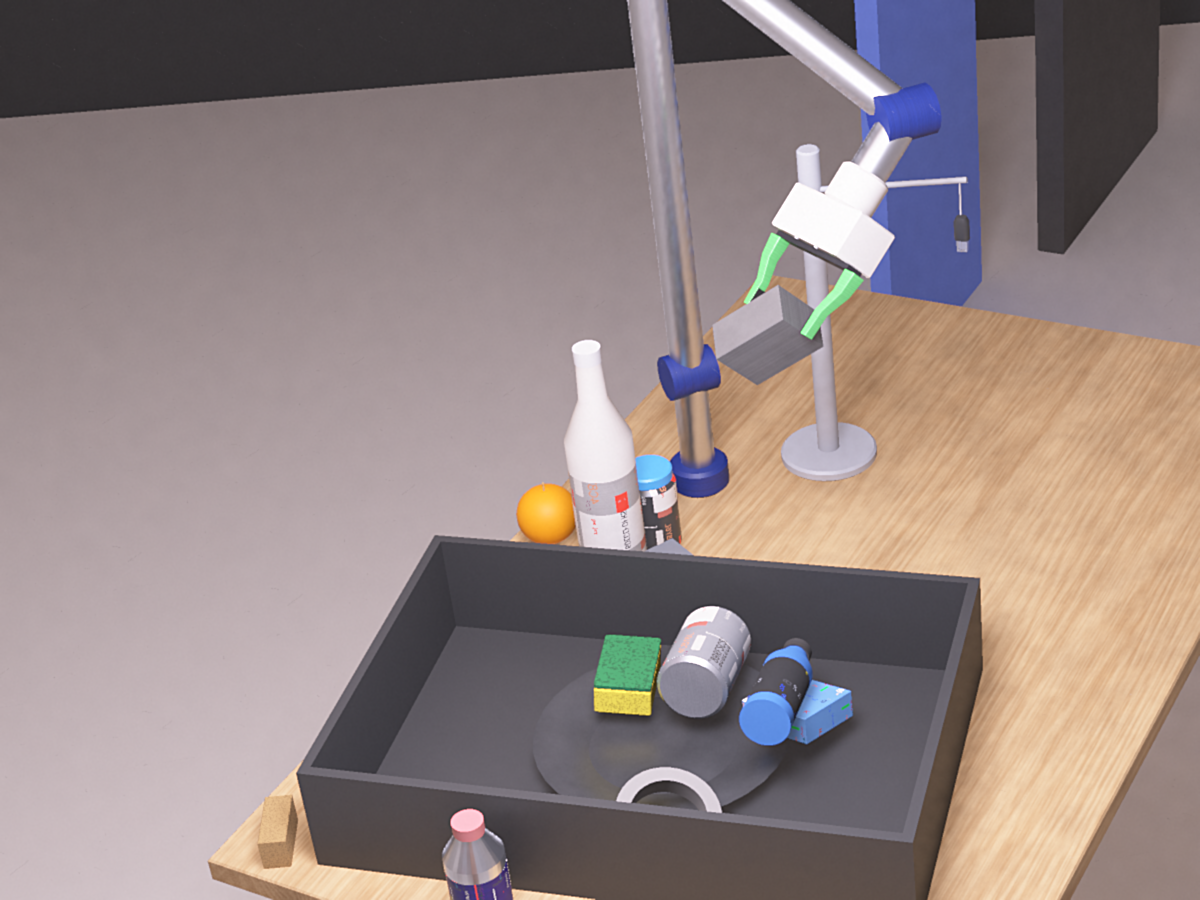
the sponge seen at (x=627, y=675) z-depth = 2.41 metres
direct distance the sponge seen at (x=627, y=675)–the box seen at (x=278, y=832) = 0.39 metres
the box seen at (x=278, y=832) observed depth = 2.31 metres
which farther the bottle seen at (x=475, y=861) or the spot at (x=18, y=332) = The spot at (x=18, y=332)
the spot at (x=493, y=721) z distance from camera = 2.47 metres
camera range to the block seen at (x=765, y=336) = 2.34 metres
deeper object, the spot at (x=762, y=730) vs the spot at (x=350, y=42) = The spot at (x=350, y=42)
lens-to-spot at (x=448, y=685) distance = 2.53 metres
